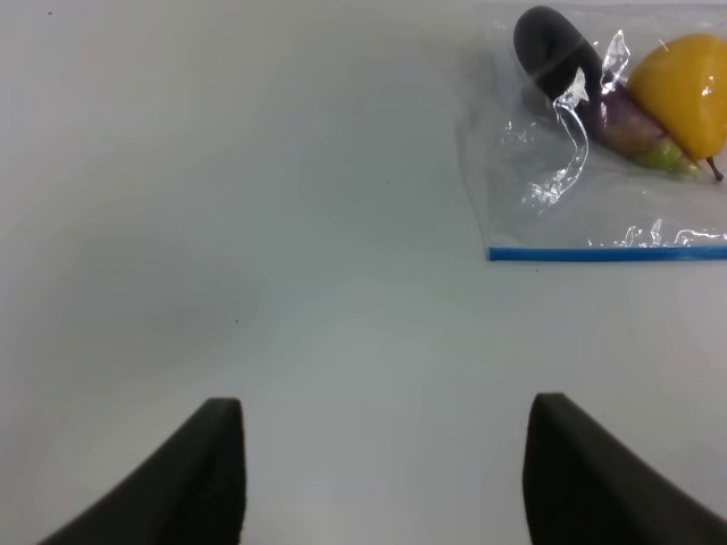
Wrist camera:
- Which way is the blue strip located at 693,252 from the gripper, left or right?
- right
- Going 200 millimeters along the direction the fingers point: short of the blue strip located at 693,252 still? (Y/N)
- Y
